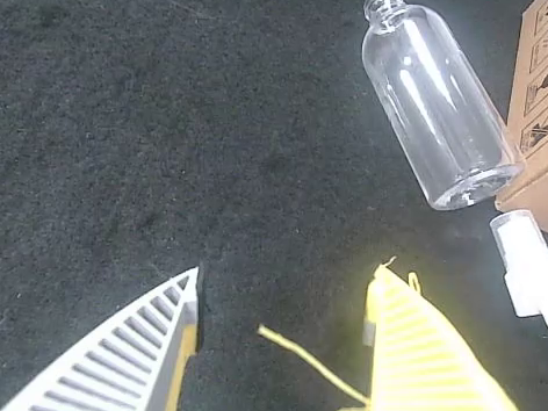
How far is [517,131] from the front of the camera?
26.0 cm

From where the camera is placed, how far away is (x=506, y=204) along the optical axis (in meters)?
0.244

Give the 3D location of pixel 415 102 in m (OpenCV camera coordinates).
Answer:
(0.061, -0.044, 0.228)

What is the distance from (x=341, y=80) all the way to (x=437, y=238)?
0.090 m

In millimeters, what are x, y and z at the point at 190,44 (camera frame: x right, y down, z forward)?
(-40, -78, 251)

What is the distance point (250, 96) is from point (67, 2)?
3.86 inches

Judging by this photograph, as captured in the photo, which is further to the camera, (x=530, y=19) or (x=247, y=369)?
(x=530, y=19)

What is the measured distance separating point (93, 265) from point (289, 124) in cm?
10.7

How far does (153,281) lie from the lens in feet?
0.659

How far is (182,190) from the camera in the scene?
219 mm

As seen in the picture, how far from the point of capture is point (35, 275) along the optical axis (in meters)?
0.191

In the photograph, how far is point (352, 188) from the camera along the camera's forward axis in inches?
9.41

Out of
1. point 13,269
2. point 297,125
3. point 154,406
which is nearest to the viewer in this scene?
point 154,406

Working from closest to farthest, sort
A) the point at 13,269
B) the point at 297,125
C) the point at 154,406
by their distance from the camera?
the point at 154,406 → the point at 13,269 → the point at 297,125

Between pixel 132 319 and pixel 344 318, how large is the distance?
122 mm

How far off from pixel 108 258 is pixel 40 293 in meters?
0.026

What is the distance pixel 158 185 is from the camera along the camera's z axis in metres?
0.217

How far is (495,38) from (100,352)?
0.942 feet

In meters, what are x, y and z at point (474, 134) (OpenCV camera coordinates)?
(0.081, -0.029, 0.216)

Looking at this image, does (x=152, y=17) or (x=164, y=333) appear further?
(x=152, y=17)

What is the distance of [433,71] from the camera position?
0.739ft

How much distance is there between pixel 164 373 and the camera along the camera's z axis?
9.8 cm

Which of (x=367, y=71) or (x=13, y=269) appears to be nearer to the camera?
(x=13, y=269)
